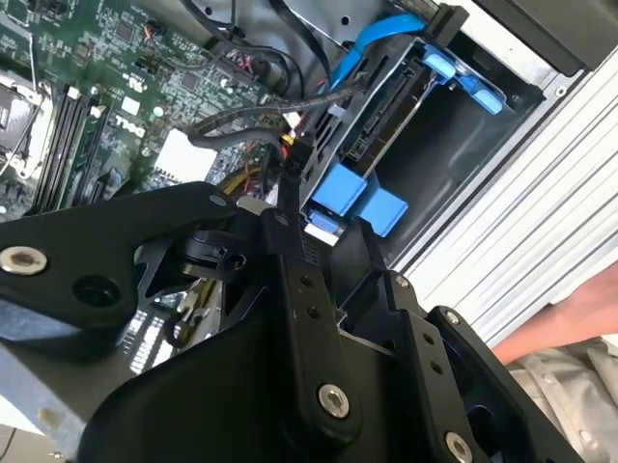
Distance, the spot at (167, 89) to the spot at (527, 170) in mm?
About 345 mm
Find the distance between the spot at (305, 200) and the camera. In mm, please.
About 227 mm
Quick one: depth of the spot at (269, 89) in mm?
About 323 mm
The spot at (600, 389): more than 300 mm from the lens or not? Answer yes or no.
Yes
Distance of the spot at (255, 153) from the lens in mm?
About 343 mm
